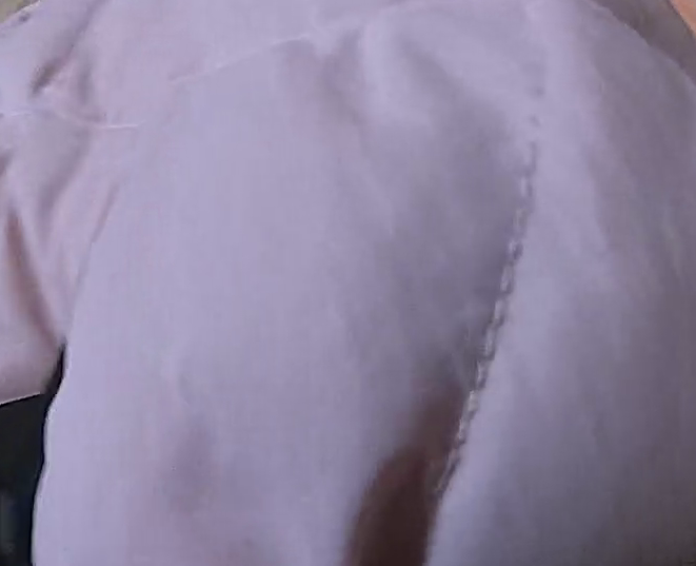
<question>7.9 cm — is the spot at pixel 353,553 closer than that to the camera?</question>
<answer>yep</answer>
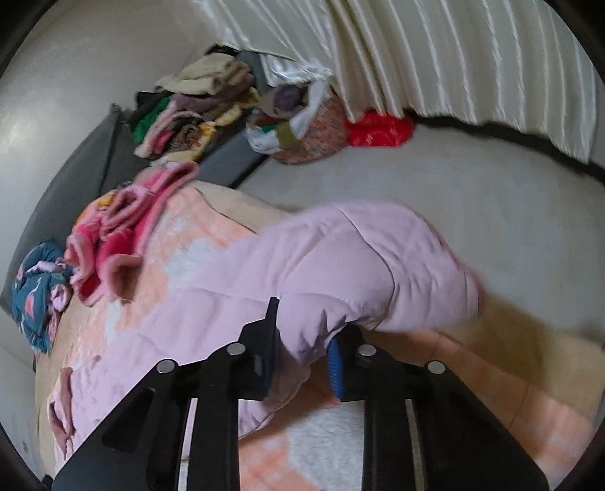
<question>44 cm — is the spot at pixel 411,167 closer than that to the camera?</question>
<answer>nope</answer>
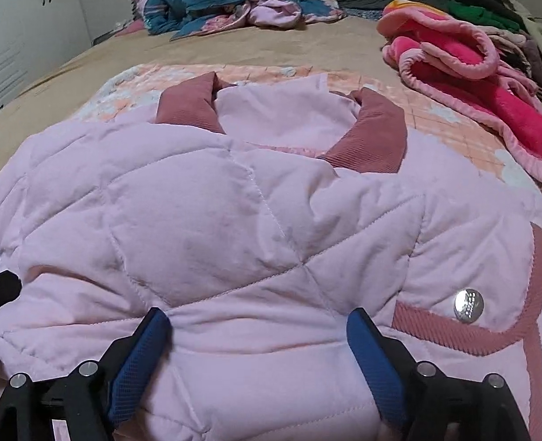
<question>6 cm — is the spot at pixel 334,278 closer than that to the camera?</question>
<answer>nope</answer>
